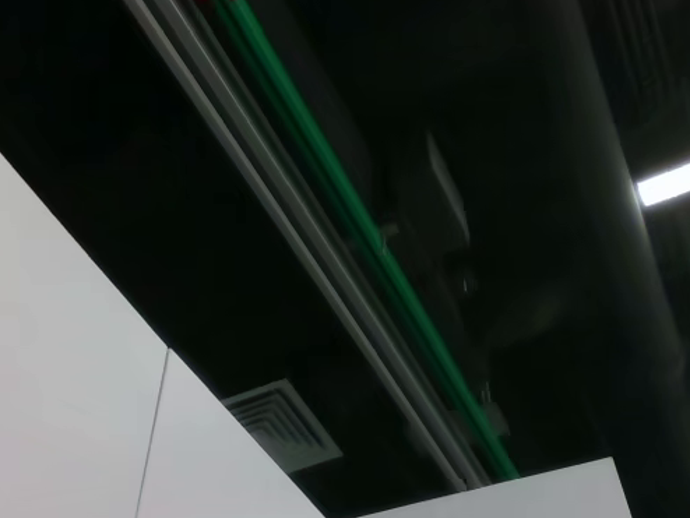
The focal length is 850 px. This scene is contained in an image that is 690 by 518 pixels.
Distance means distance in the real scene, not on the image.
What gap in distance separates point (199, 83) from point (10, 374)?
1483 millimetres

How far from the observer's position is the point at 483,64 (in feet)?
7.762

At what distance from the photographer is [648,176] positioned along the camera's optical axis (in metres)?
2.699

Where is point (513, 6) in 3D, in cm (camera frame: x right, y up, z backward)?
(44.4, 66.7, -226.5)

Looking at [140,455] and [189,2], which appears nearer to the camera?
[140,455]

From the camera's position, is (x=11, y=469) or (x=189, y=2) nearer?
(x=11, y=469)

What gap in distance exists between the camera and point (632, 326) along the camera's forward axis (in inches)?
119.04

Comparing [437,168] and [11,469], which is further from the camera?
[437,168]

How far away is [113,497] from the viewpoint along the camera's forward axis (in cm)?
75.4

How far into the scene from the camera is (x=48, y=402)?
714mm

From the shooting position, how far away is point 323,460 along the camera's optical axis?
324.4 cm

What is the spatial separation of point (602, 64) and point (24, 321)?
206.7cm

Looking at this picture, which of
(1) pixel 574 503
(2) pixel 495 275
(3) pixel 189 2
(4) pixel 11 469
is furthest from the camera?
(2) pixel 495 275

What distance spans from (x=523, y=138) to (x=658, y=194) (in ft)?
1.881

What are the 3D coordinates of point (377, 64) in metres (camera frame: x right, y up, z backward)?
(0.090, 0.531, -2.342)

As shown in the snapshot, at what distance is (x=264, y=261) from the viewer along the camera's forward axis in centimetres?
256.1

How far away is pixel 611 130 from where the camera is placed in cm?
252.2

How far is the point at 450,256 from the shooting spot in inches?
109.54

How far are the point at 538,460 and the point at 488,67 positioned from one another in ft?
6.070

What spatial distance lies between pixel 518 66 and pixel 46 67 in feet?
4.048

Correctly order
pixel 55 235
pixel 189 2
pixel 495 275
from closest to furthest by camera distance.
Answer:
pixel 55 235
pixel 189 2
pixel 495 275

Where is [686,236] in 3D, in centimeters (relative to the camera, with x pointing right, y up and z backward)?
(116.4, 7.6, -289.1)

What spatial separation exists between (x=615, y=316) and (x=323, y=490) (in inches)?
52.39
